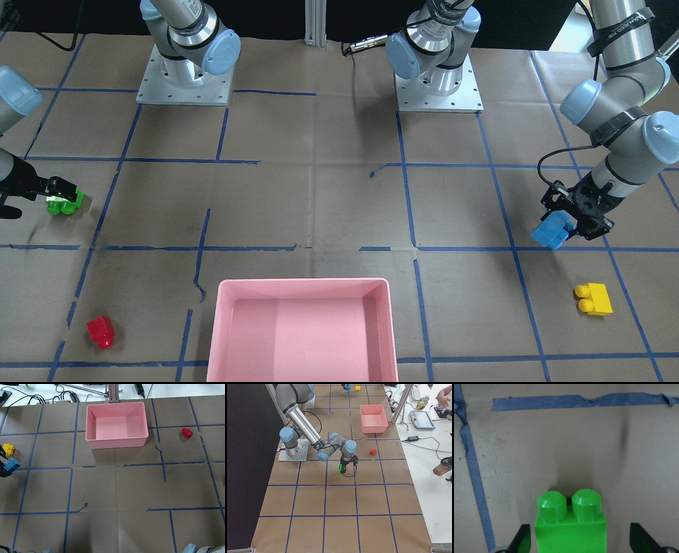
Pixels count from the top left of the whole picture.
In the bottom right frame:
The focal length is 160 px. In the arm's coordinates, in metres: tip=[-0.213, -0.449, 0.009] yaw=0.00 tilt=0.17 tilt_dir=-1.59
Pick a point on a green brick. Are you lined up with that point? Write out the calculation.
Green brick: pixel (570, 531)
Where the gripper would land: (579, 528)
Offset right in the image ≈ -0.009 m
Offset up in the image ≈ 0.007 m
Image right, in the arm's axes = (cos(yaw), sin(yaw)) = (cos(0.00), sin(0.00)) = (1.000, 0.000)
Image up, in the arm's axes = (-sin(yaw), cos(yaw)) = (0.000, 1.000)
Move = offset right × image right + offset up × image up = -0.009 × (1.000, 0.000) + 0.007 × (0.000, 1.000) = (-0.009, 0.007) m
New position = tip + move = (-0.213, -0.449) + (-0.009, 0.007) = (-0.222, -0.442) m
Length of the move = √((-0.009)² + 0.007²) = 0.011 m
Lined up (within 0.02 m)? 0.011 < 0.02, so yes
